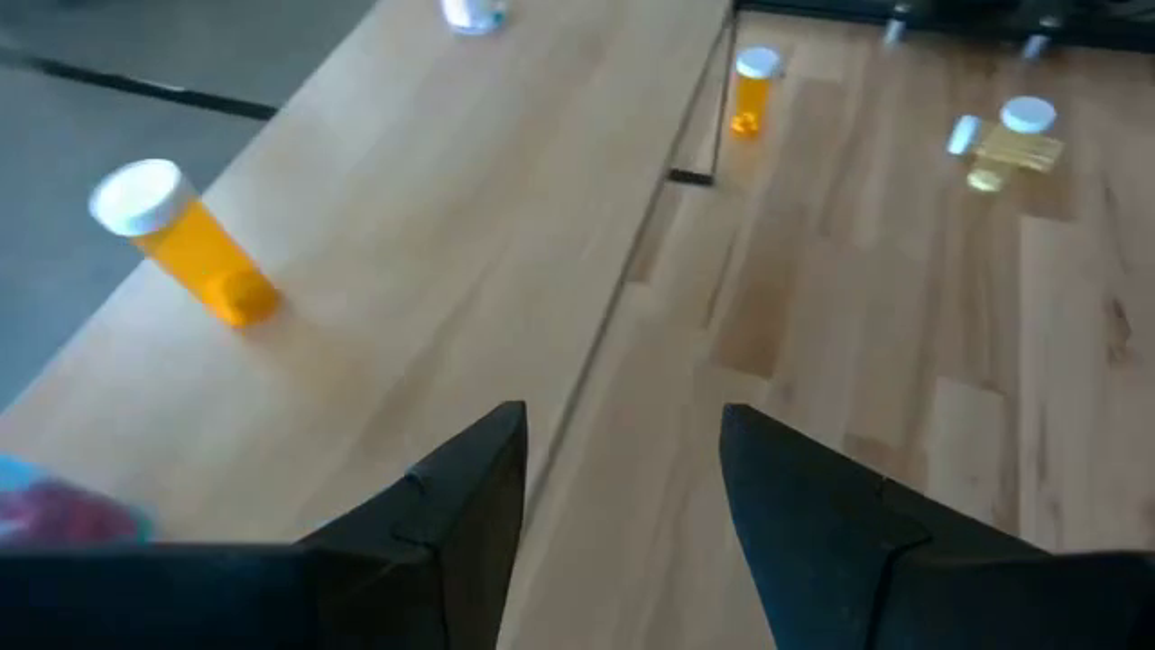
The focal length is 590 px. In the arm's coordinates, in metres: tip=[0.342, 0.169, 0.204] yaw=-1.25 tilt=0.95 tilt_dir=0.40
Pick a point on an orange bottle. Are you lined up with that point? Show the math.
Orange bottle: at (190, 253)
Going straight down, the gripper lands at: (652, 615)
Offset right in the picture ≈ -0.144 m
Offset up in the picture ≈ 0.084 m
Picture right, in the arm's axes = (cos(yaw), sin(yaw)) = (cos(-1.25), sin(-1.25)) = (0.315, -0.949)
Picture up, in the arm's axes = (-sin(yaw), cos(yaw)) = (0.949, 0.315)
Move = offset right × picture right + offset up × picture up = -0.144 × (0.315, -0.949) + 0.084 × (0.949, 0.315) = (0.034, 0.163) m
New position = tip + move = (0.342, 0.169) + (0.034, 0.163) = (0.376, 0.332) m
Length of the move = √(0.034² + 0.163²) = 0.167 m
Lined up (within 0.02 m)? 0.167 ≥ 0.02, so no
